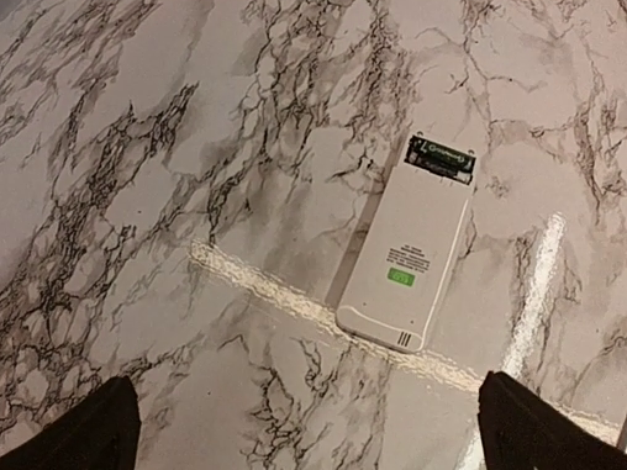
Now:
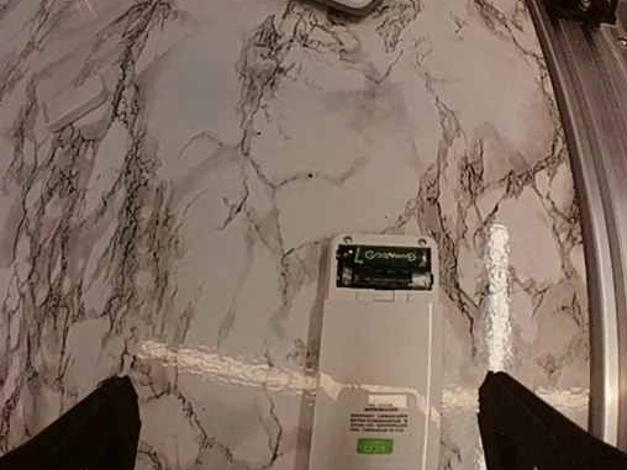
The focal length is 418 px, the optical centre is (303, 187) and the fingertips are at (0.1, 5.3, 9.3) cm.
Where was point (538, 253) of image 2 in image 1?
out of view
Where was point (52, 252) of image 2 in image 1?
[299, 73]
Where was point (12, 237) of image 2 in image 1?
[255, 55]
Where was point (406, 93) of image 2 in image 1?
[573, 52]
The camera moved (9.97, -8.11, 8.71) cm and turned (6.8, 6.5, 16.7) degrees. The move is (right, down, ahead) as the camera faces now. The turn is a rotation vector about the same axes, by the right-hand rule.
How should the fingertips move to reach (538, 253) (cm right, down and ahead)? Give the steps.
Match in image 1: out of view, so can't triangulate
Depth ~ 19.8 cm
Right of the camera ~ 12.6 cm
Down from the camera ~ 3.5 cm
From the fingertips = (right, down, depth) - fingertips = (12.6, 3.5, 19.8) - (0.1, 5.3, 9.3) = (12.5, -1.8, 10.5) cm
Between the fingers? no
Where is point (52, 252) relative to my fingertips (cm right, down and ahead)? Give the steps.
Match in image 1: (299, 73)
Lens distortion: too large to triangulate
Depth ~ 22.8 cm
Right of the camera ~ -15.8 cm
Down from the camera ~ 4.0 cm
From the fingertips = (right, down, depth) - fingertips = (-15.8, 4.0, 22.8) - (0.1, 5.3, 9.3) = (-15.9, -1.3, 13.5) cm
Between the fingers? no
